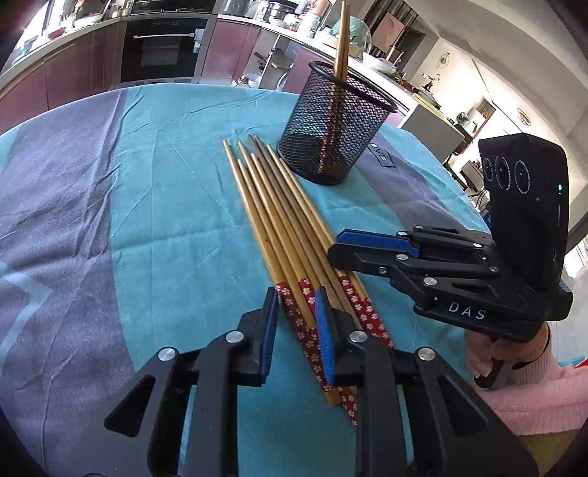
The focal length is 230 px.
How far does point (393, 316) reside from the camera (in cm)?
12.9

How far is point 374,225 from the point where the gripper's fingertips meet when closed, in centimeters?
8.8

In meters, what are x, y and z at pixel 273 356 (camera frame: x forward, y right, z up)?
(0.093, -0.010, -0.054)

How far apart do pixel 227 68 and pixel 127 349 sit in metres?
2.45

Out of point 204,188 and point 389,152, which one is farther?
point 389,152

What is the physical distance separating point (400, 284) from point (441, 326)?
0.09 metres

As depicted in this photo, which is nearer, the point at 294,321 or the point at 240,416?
the point at 240,416

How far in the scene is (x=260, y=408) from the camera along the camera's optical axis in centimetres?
7.6

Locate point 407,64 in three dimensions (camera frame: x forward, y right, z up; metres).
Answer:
(2.648, 1.888, 2.942)

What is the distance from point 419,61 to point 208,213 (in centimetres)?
451.6

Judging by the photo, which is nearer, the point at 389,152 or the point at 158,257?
the point at 158,257

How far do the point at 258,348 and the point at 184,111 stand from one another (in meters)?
0.21

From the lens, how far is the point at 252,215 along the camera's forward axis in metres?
0.13

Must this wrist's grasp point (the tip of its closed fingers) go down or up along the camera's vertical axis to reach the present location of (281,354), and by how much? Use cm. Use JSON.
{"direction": "down", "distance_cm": 1.9}

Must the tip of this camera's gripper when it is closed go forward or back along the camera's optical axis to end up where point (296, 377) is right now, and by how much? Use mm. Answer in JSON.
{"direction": "back", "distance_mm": 41}

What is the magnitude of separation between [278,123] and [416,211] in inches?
6.90

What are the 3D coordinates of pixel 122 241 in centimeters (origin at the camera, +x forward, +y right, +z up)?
(9.2, -9.1, -0.2)

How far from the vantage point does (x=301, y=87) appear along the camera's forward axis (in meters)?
1.02

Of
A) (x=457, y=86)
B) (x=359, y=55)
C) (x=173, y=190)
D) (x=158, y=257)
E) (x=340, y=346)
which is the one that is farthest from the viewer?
(x=457, y=86)

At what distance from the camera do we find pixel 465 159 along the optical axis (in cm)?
335.6

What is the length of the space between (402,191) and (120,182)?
26.5cm

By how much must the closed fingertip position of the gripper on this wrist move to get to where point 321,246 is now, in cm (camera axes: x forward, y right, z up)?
(0.4, 1.5, 2.9)

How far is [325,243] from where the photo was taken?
0.443 ft

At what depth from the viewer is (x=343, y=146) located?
15.7cm

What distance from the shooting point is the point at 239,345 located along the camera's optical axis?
0.07m

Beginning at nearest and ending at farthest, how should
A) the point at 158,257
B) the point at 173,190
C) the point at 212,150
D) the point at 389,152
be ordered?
the point at 158,257, the point at 173,190, the point at 212,150, the point at 389,152

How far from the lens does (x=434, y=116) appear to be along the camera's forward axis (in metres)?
0.60
